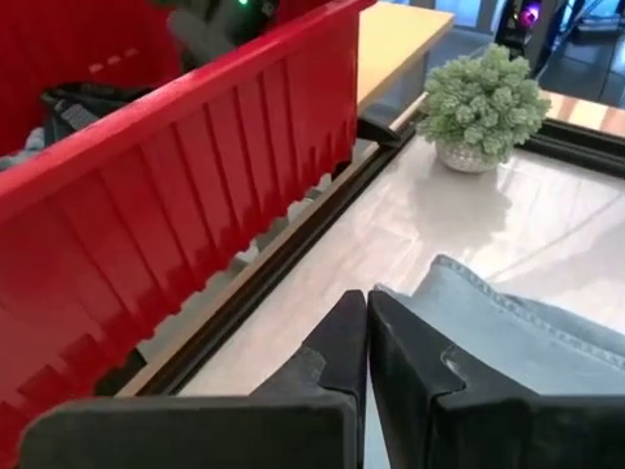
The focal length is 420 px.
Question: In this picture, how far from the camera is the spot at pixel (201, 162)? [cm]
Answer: 32.8 cm.

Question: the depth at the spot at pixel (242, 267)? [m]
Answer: 0.458 m.

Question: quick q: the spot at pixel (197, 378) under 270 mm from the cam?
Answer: Nope.

